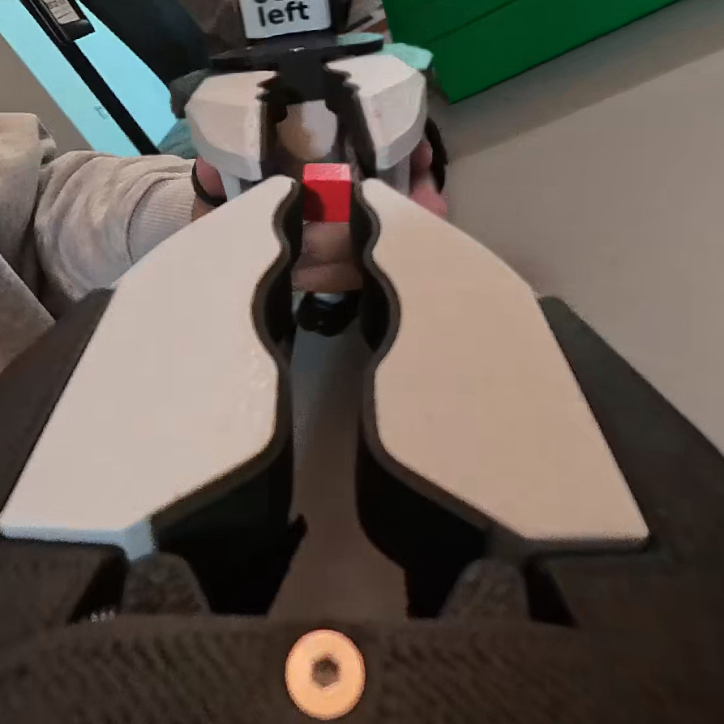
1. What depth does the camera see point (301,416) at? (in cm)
Approx. 29.5 centimeters
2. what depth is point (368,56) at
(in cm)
Approx. 22.6 centimeters
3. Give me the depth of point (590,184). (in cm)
Approx. 30.0 centimeters
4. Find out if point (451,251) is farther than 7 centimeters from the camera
Yes
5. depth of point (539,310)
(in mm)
Approx. 96 millimeters
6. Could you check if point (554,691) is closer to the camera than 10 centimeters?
Yes
